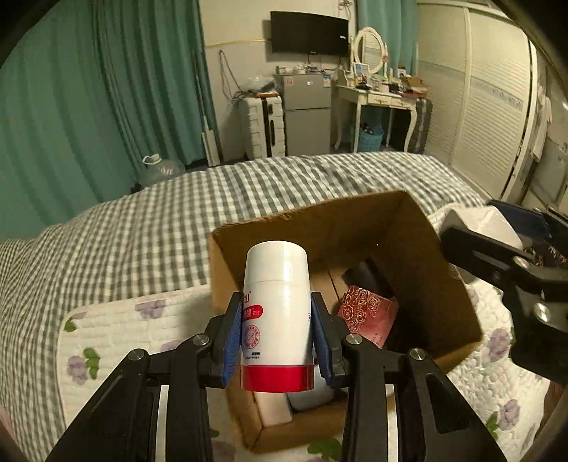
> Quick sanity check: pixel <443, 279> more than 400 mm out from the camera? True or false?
false
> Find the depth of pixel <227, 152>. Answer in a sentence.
The camera is 2005 mm from pixel <227, 152>.
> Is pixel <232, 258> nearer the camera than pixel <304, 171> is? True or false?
true
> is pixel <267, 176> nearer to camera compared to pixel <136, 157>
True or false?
true
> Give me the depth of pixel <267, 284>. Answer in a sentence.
It's roughly 104 mm from the lens.
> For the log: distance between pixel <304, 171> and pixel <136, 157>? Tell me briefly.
~2036 mm
